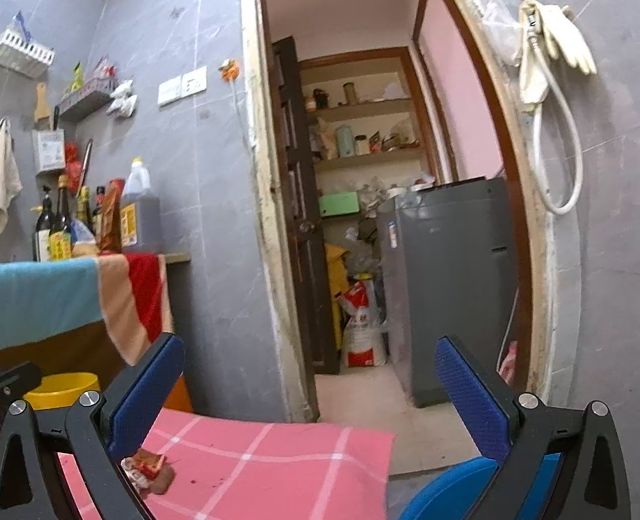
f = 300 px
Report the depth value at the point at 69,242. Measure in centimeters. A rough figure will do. 59 centimeters.
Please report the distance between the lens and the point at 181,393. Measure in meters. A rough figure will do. 0.57 meters.
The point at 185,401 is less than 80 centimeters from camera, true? yep
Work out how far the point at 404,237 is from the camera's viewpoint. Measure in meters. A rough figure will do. The camera is 1.02 meters from the point at 404,237.
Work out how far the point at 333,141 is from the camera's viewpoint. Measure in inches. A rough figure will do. Approximately 77 inches.
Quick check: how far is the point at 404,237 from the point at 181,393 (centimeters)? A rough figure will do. The distance is about 84 centimeters.
